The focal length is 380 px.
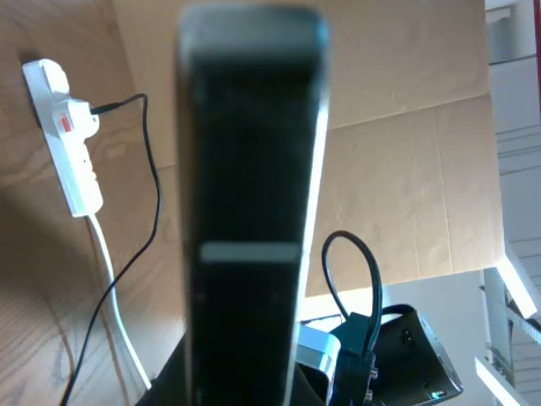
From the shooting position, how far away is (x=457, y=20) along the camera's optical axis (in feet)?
2.779

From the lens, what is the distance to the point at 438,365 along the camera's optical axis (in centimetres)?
25.4

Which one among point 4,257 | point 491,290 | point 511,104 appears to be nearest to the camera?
point 4,257

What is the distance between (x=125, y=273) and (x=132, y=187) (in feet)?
0.636

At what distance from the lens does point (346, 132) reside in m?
0.900

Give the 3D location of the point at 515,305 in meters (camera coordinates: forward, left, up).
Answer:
(3.710, -2.266, -0.952)

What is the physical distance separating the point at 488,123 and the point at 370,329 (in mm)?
845

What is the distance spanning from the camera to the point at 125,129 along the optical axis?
0.762m

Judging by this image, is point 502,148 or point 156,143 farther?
point 502,148

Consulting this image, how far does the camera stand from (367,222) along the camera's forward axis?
94.6 cm

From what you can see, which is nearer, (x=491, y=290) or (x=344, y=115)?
(x=344, y=115)

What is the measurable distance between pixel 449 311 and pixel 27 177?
13.184 feet

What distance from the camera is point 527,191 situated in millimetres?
3405

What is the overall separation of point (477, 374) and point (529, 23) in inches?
124.57

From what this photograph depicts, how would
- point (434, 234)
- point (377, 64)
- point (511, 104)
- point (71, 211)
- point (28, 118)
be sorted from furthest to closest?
point (511, 104) → point (434, 234) → point (377, 64) → point (71, 211) → point (28, 118)

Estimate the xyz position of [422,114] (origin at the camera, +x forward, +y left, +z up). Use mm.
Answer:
(893, -343, 201)

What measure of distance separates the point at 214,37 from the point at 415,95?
3.065 ft

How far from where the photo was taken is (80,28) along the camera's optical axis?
0.649 meters

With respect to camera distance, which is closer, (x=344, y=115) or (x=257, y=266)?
(x=257, y=266)

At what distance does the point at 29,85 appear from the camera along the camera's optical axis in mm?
449

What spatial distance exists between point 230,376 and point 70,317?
47.0 cm

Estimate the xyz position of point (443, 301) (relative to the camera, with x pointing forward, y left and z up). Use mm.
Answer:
(3728, -1628, -937)

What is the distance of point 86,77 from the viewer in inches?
24.80
